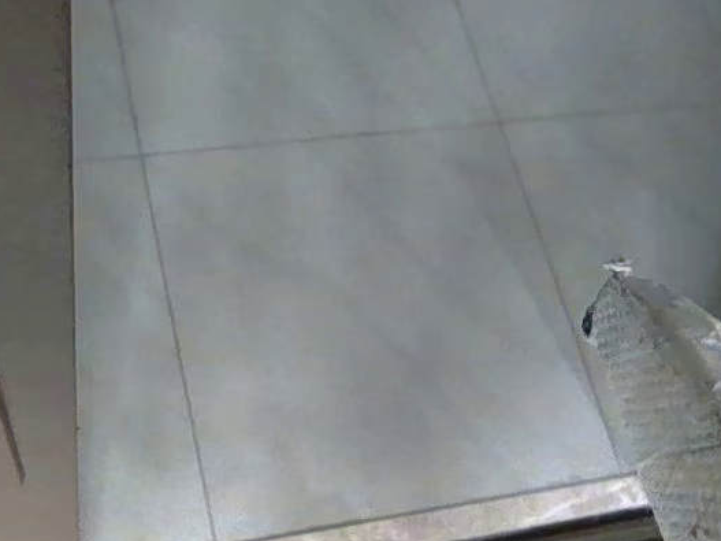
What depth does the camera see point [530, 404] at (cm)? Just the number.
133.4
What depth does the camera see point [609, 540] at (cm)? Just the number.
124.8
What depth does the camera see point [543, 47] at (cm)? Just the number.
162.6
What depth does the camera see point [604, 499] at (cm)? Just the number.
129.3
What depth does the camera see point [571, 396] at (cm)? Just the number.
136.0
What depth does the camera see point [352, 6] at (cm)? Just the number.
154.3
